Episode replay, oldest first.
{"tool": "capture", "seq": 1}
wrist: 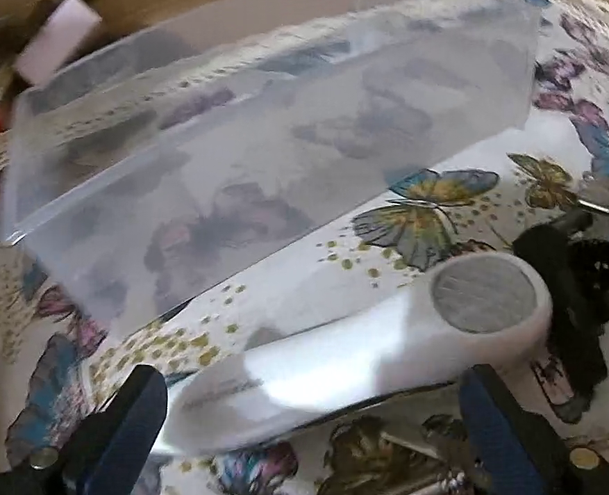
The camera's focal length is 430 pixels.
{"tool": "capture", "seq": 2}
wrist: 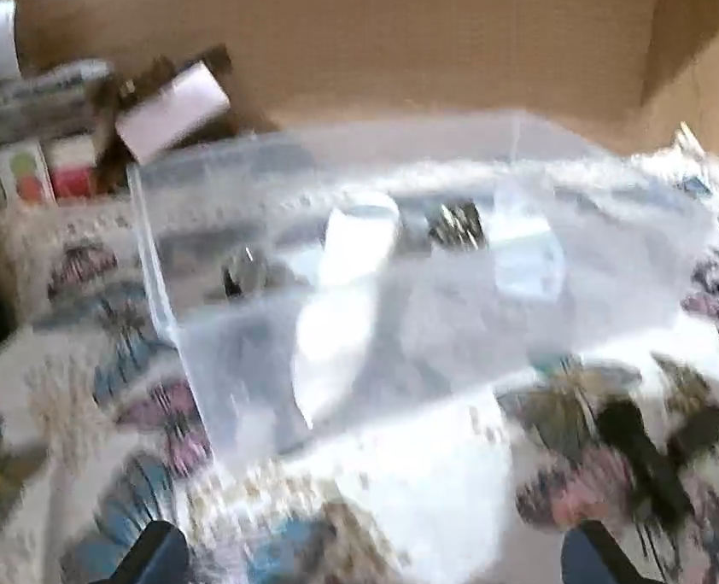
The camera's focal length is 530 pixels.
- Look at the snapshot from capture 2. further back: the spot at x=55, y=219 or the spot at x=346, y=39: spot at x=346, y=39
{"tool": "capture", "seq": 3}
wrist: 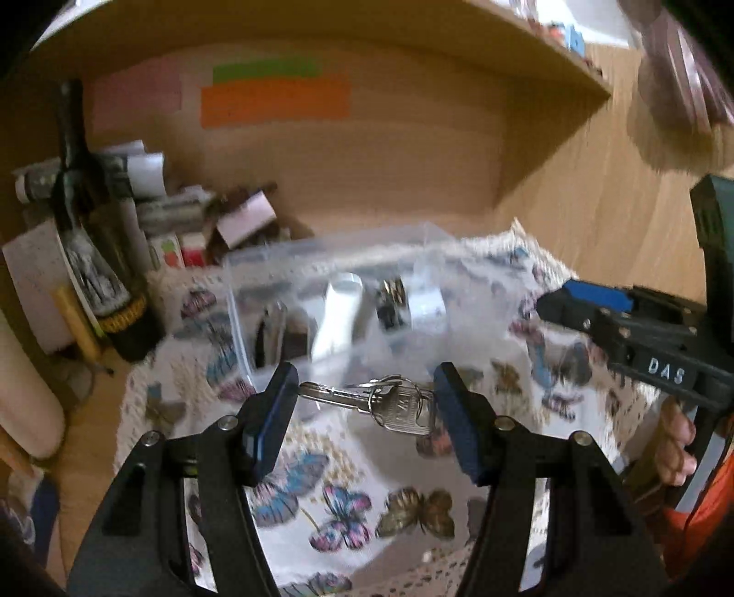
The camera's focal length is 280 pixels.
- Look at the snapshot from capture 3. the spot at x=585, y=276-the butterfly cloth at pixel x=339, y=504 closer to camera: butterfly cloth at pixel x=339, y=504
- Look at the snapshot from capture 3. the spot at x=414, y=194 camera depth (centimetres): 45.6
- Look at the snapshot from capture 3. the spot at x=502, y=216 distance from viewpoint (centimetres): 50.6
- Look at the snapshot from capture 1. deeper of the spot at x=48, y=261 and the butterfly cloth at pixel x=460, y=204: butterfly cloth at pixel x=460, y=204
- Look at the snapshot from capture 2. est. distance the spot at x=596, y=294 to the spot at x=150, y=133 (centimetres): 27.9
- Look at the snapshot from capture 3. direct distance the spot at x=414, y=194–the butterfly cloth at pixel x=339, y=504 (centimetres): 44.8
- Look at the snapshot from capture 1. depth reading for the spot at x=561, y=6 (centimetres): 32.8
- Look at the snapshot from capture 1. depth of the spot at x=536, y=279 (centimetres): 12.1
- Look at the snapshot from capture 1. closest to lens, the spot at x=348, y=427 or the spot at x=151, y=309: spot at x=348, y=427
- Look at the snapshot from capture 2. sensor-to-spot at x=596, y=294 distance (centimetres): 21.9
